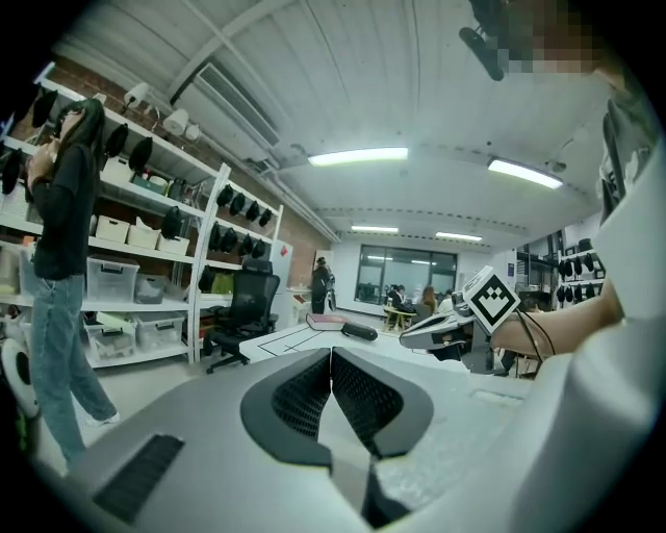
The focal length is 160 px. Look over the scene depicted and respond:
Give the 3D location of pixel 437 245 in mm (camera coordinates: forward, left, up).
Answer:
(4524, -3439, 721)

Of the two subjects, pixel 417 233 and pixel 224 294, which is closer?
pixel 224 294

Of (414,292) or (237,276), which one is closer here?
(237,276)

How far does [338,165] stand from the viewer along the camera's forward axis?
229.0cm

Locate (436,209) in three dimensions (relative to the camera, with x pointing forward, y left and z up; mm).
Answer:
(2992, -2320, 1276)

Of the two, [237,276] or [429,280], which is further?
[429,280]

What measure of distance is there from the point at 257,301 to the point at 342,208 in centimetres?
316.5

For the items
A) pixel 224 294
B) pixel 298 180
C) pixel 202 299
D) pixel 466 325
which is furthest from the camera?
pixel 298 180

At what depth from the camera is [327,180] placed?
9.080ft

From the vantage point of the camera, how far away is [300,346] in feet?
1.671

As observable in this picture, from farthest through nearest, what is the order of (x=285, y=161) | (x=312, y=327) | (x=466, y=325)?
1. (x=285, y=161)
2. (x=312, y=327)
3. (x=466, y=325)

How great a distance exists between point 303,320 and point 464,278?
15.650 feet

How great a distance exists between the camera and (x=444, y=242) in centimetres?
445.0

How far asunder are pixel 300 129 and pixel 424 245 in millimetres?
4686

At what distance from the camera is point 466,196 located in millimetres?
2229

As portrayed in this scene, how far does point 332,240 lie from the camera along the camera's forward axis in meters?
5.573

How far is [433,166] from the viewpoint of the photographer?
184.1 cm

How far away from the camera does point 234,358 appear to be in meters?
1.234

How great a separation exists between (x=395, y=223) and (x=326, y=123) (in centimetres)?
318.5

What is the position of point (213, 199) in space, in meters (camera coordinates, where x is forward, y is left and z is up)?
(1.221, 1.118, 0.647)

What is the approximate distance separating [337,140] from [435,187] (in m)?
1.871

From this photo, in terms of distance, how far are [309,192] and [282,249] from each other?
166.8 centimetres

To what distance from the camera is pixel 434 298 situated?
109.84 inches
